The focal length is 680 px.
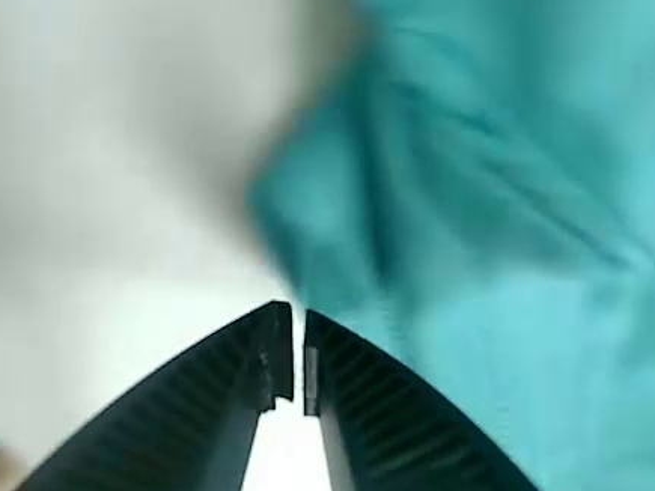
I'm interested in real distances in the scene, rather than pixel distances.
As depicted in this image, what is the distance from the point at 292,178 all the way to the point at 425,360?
5.1 cm

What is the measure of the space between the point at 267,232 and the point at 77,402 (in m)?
0.062

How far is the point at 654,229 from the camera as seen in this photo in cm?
13.4

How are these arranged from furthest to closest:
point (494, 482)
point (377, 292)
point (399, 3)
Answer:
point (377, 292) > point (399, 3) > point (494, 482)

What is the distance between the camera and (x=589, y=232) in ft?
0.436

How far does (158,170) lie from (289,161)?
0.96 inches

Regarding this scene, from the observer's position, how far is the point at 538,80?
11.7 centimetres

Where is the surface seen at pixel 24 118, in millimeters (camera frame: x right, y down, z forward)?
(-54, -23, 121)

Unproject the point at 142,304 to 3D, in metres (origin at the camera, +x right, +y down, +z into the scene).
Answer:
(-0.038, 0.012, 0.139)

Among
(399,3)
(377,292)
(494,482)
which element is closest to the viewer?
(494,482)

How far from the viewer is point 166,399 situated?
103mm

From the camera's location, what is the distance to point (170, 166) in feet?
0.407

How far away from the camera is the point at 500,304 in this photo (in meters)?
0.139

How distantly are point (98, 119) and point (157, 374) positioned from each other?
0.153 feet

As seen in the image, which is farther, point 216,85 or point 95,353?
point 95,353

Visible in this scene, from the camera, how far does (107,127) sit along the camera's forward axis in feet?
0.398

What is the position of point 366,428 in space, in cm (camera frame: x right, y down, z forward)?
(0.6, 2.6, 9.8)

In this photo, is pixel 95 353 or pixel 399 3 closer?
pixel 399 3

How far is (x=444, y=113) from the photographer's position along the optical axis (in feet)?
0.385

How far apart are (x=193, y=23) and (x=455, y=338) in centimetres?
8.1

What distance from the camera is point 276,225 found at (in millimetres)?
128

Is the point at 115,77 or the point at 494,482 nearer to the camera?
the point at 494,482
